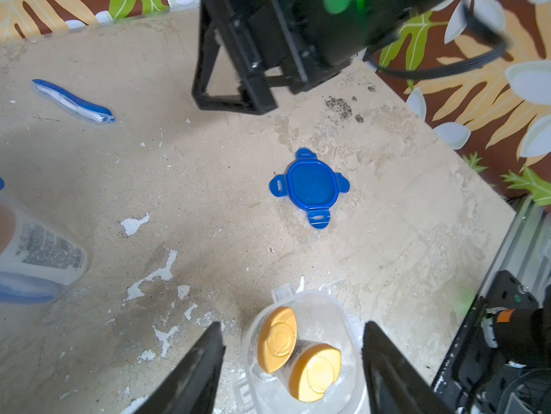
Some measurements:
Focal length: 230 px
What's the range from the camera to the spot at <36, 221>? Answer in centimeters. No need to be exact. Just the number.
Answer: 21
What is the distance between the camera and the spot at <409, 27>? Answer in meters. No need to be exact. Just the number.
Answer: 0.46
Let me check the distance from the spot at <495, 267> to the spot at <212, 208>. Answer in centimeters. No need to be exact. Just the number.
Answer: 46
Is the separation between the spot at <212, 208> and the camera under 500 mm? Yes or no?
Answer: yes
